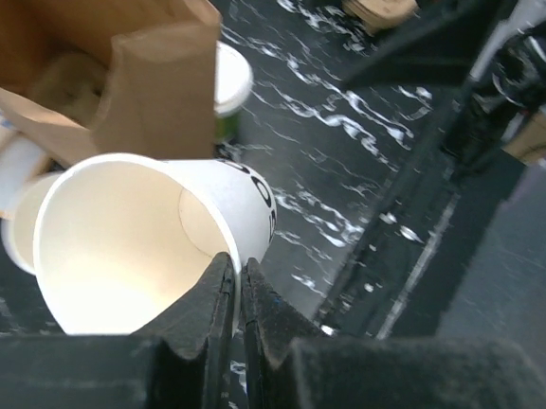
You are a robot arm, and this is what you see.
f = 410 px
1. What's the depth to pixel (123,126)?
(A) 267 millimetres (B) 70 millimetres (C) 137 millimetres
(A) 267 millimetres
2. What's the depth to pixel (164,47)?
(A) 247 millimetres (B) 418 millimetres (C) 1190 millimetres (D) 705 millimetres
(A) 247 millimetres
3. What's the depth to pixel (445,246)?
(A) 849 millimetres (B) 542 millimetres
(B) 542 millimetres
